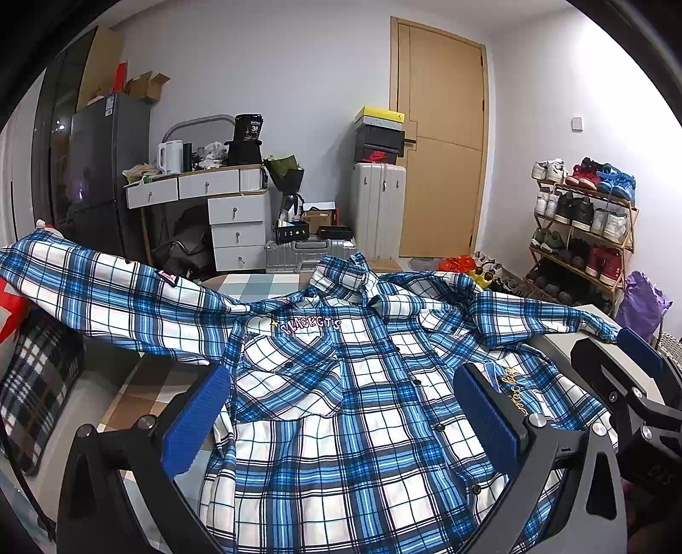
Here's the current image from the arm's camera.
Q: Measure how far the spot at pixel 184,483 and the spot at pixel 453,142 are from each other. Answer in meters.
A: 2.290
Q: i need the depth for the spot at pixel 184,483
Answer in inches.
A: 6.8
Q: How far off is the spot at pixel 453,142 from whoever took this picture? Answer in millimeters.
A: 1686
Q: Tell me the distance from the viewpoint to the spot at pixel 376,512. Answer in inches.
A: 6.7
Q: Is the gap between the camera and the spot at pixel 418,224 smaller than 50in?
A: No
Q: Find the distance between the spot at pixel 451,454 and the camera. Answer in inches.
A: 8.8
